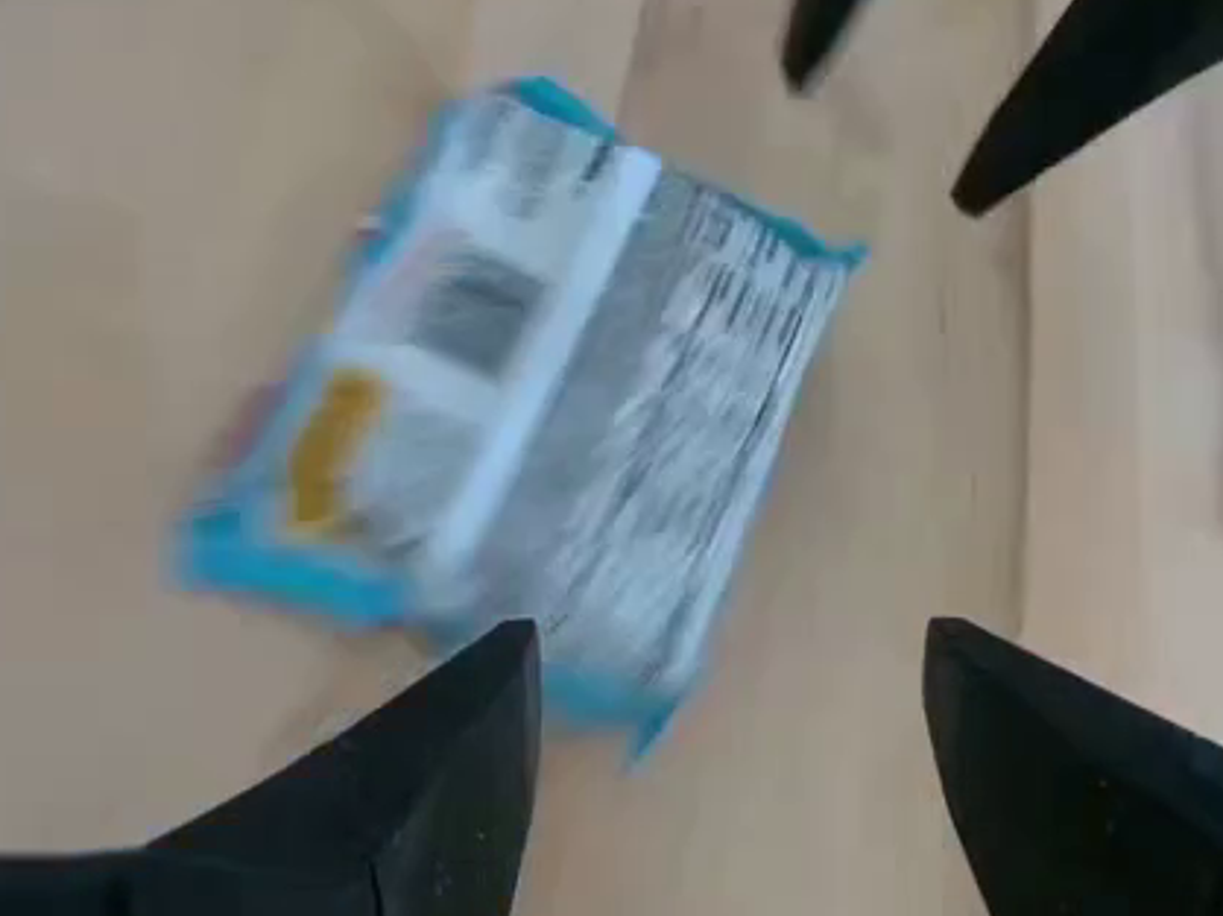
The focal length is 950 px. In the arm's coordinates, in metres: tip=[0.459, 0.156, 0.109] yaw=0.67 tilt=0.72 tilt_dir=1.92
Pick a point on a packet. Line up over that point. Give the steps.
Packet: pixel (516, 399)
Spot straight below the gripper: (587, 714)
Offset right in the picture ≈ -0.018 m
Offset up in the picture ≈ 0.064 m
Picture right, in the arm's axes = (cos(yaw), sin(yaw)) = (cos(0.67), sin(0.67)) = (0.784, 0.621)
Picture up, in the arm's axes = (-sin(yaw), cos(yaw)) = (-0.621, 0.784)
Move = offset right · picture right + offset up · picture up = -0.018 · (0.784, 0.621) + 0.064 · (-0.621, 0.784) = (-0.054, 0.039) m
Goal = tip + move = (0.459, 0.156) + (-0.054, 0.039) = (0.405, 0.195) m
Length of the move = √((-0.054)² + 0.039²) = 0.067 m
Lined up before moving (within 0.02 m)? 0.067 ≥ 0.02, so no
